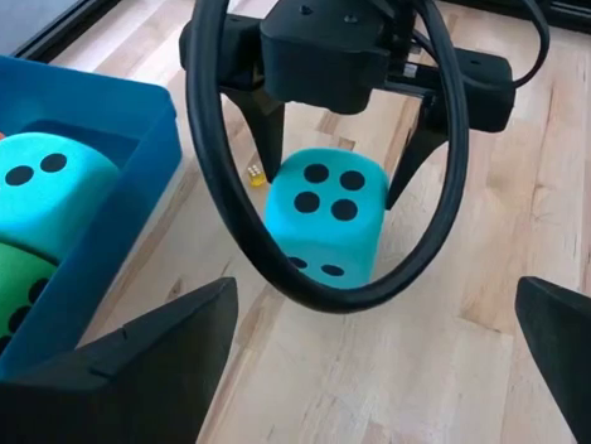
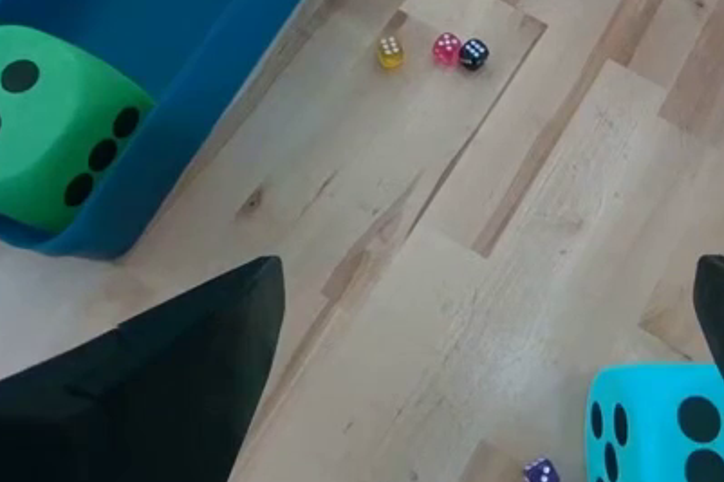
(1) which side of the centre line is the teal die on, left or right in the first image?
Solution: left
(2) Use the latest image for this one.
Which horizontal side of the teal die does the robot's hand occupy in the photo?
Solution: left
